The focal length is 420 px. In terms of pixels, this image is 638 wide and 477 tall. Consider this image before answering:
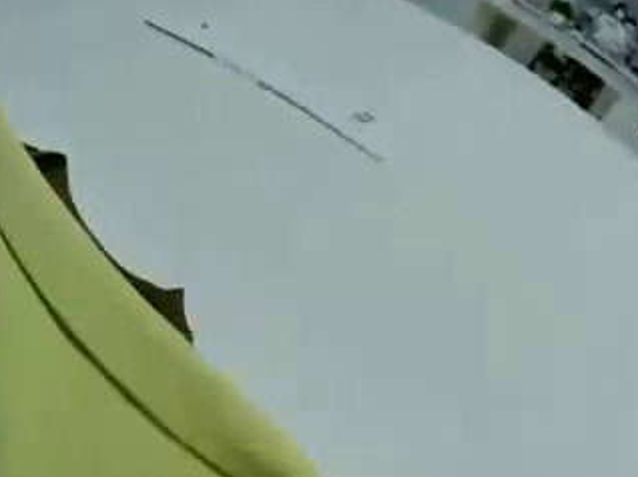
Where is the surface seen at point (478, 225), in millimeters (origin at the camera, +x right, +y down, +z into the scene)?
(100, -11, 256)

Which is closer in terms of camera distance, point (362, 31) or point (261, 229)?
point (261, 229)

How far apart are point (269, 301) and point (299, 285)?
0.055 ft

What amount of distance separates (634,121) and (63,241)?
84.44 inches

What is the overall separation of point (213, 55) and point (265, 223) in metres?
0.206

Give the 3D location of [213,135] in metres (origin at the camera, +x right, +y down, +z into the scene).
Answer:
(-0.062, -0.064, 0.246)

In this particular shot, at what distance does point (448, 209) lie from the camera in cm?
25.8

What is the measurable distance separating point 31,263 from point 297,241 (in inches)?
4.73

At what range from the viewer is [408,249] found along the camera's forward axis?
0.723 ft

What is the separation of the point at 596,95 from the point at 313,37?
4.364m

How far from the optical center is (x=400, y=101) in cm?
35.4

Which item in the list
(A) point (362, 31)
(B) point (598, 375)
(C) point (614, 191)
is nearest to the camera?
(B) point (598, 375)

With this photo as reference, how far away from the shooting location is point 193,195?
20.5cm

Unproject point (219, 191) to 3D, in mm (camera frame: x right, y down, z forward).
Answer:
(-50, -25, 213)

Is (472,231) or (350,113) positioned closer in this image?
(472,231)

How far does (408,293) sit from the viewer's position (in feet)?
0.650

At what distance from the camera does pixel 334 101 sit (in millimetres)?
317

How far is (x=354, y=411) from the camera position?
0.485ft

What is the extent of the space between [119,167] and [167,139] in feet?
0.124

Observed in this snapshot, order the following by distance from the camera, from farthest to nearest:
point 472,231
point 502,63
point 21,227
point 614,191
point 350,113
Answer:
point 502,63 → point 614,191 → point 350,113 → point 472,231 → point 21,227

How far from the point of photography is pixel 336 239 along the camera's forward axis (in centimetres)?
21.0

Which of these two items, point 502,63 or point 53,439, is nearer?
point 53,439

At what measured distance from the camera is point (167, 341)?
127mm
